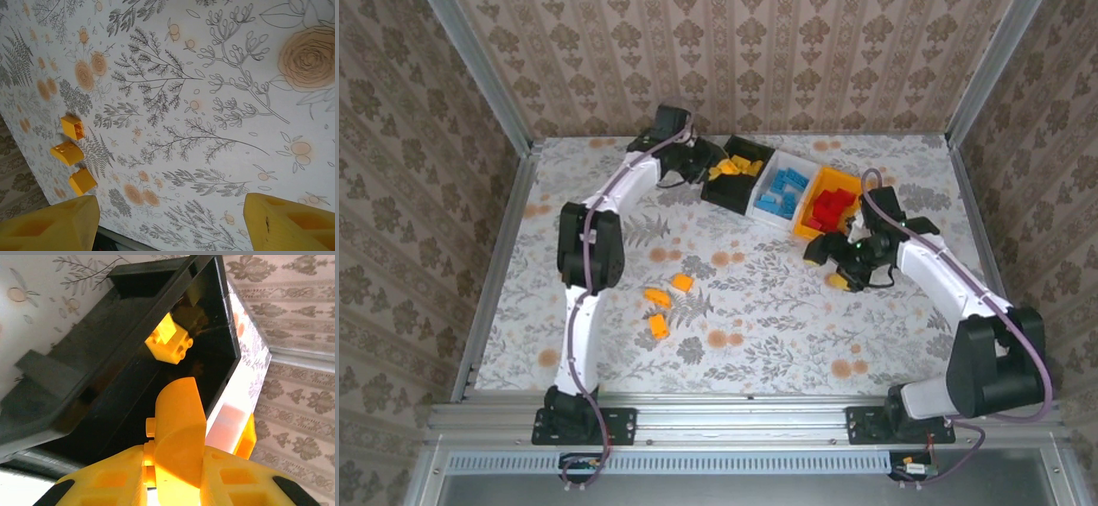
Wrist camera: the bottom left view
[request] What is the range offset of point x=180, y=340 behind the black bin located at x=105, y=359?
A. 0.06 metres
B. 0.11 metres
[reply] B. 0.11 metres
[request] For this image, determine the depth of the curved orange-yellow brick located at x=178, y=430.
A. 0.04 metres
B. 0.07 metres
[reply] B. 0.07 metres
[request] Can you tell if point x=87, y=457 is closer to the camera than point x=70, y=361?
A. Yes
B. No
[reply] B. No
[request] depth check: point x=245, y=335 vs point x=106, y=321, which is farther
A. point x=106, y=321
B. point x=245, y=335
[reply] B. point x=245, y=335
[request] Is point x=118, y=394 in front of point x=73, y=481, as seen from the camera?
A. Yes
B. No
[reply] B. No
